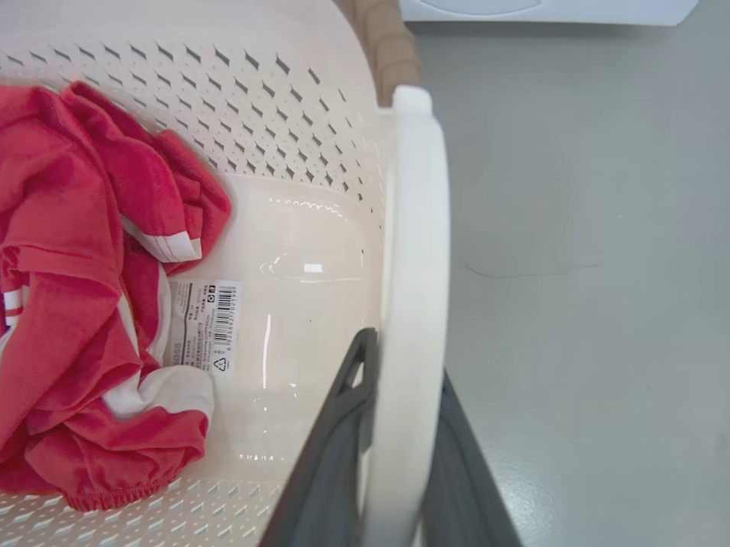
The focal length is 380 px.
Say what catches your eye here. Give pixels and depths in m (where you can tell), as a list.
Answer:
- barcode label (206,327): 0.224 m
- white appliance (544,10)

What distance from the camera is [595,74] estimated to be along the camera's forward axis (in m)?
0.247

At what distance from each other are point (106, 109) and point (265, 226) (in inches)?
3.62

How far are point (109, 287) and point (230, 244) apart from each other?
0.223 feet

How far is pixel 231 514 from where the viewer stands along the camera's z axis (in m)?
0.179

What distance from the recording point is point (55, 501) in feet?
0.578

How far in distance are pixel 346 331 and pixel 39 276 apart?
0.146m

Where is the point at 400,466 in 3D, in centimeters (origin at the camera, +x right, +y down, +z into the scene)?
(0.6, 3.2, 6.0)

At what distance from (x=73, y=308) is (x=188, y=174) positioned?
3.44 inches

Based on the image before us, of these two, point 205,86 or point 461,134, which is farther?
point 461,134

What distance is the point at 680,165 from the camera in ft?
0.748

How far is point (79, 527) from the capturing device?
0.165 metres

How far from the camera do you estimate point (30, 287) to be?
0.175 m

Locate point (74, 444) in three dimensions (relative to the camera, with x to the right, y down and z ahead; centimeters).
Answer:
(-13.8, 8.1, 17.6)

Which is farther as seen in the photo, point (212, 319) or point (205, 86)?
point (212, 319)

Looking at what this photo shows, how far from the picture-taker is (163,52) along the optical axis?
0.167m

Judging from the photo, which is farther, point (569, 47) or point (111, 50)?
point (569, 47)

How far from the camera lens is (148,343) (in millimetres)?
212
